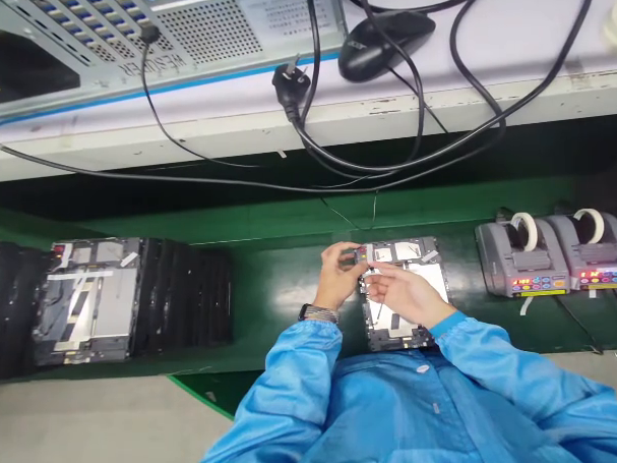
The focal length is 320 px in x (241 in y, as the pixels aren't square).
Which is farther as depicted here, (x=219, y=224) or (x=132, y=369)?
(x=219, y=224)

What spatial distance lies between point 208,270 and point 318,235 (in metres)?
0.26

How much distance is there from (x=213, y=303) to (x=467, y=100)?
65.6 centimetres

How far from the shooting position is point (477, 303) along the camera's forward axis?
60.7 centimetres

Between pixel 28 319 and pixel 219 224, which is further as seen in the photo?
pixel 219 224

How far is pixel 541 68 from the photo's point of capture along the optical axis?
278 millimetres

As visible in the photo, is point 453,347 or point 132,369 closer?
point 453,347

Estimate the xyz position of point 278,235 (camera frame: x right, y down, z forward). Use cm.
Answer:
(-6.6, 1.5, 79.5)

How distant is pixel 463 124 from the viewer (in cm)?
31.0

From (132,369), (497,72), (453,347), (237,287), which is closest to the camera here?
(497,72)

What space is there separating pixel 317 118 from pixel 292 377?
1.325 feet

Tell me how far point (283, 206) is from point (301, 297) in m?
0.29

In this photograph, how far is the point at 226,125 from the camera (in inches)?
14.28

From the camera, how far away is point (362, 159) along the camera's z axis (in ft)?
1.18

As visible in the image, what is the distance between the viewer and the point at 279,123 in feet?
1.14

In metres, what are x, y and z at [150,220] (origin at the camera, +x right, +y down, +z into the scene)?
(-0.349, -0.031, 0.816)

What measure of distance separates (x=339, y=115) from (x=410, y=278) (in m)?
0.29

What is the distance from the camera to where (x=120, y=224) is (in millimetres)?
785

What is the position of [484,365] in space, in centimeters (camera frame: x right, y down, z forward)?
(21.0, 21.4, 34.0)

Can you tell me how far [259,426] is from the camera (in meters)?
0.36

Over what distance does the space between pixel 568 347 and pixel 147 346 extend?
77.0cm

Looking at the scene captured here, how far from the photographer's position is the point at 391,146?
34.5 cm

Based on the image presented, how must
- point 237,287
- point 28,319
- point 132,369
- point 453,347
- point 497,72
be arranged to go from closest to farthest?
point 497,72, point 453,347, point 28,319, point 132,369, point 237,287
